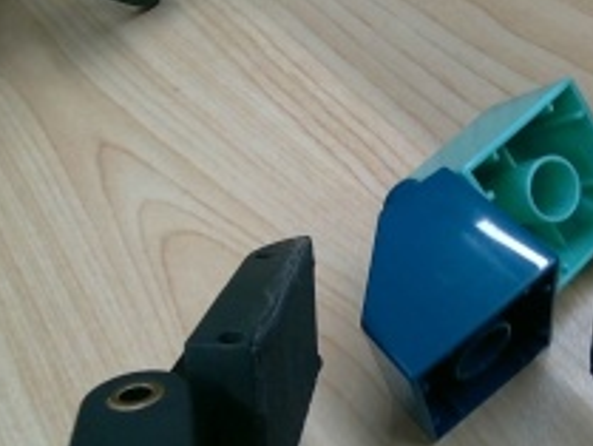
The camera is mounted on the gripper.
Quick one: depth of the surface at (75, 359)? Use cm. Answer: 15.0
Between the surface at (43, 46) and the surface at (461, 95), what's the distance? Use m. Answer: 0.151
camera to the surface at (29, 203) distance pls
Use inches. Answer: 7.4
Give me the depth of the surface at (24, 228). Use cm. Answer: 18.2
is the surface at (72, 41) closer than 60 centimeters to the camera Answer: Yes.
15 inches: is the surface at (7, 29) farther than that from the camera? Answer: No.
